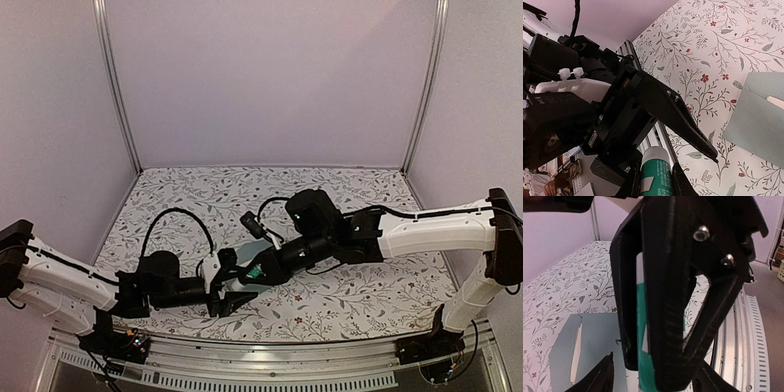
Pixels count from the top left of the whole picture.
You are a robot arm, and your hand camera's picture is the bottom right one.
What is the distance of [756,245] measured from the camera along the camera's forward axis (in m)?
0.514

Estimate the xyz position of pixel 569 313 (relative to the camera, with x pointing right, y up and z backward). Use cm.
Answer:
(-21.6, -5.6, -31.8)

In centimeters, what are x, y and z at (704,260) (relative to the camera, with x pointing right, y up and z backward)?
(2.5, 1.5, -6.1)

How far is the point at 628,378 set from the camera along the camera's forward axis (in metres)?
0.202

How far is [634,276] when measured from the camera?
0.235ft

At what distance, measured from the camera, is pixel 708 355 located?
23.2 cm

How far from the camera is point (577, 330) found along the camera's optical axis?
26.6cm

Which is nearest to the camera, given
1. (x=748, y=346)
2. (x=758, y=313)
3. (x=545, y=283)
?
(x=748, y=346)

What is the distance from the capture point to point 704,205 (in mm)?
48

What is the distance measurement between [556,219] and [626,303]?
2.406 ft

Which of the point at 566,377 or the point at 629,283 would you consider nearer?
the point at 629,283

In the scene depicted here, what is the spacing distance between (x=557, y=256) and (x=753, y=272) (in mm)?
921

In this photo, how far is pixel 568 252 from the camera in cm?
64.7

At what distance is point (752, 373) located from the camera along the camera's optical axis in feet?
0.608

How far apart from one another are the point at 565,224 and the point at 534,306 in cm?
47.3

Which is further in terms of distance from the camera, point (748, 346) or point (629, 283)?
point (748, 346)

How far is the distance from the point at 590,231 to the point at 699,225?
2.942 feet
